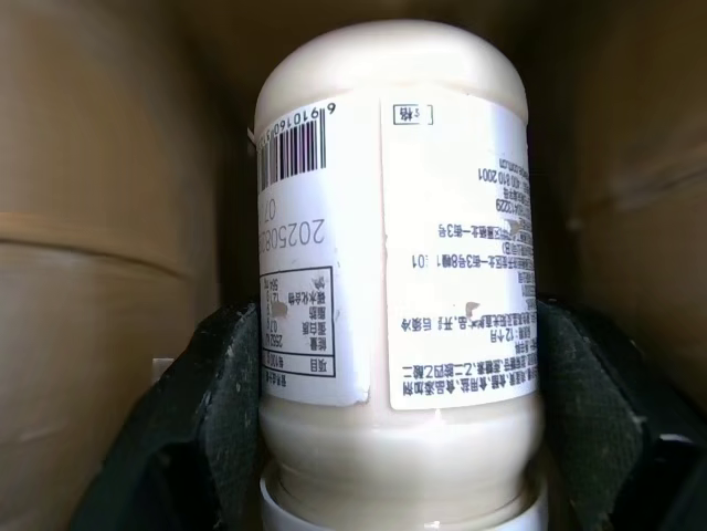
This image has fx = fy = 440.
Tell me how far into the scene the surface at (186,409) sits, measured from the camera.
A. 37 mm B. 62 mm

B. 62 mm

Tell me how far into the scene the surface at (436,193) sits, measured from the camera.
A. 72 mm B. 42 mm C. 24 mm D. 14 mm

A. 72 mm

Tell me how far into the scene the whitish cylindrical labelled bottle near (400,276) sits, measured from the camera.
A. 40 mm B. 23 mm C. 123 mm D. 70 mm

D. 70 mm

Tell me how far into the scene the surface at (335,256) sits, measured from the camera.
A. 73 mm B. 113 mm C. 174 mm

A. 73 mm

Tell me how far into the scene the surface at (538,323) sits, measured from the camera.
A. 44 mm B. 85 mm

B. 85 mm

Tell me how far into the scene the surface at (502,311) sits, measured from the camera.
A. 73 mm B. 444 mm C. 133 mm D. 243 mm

A. 73 mm

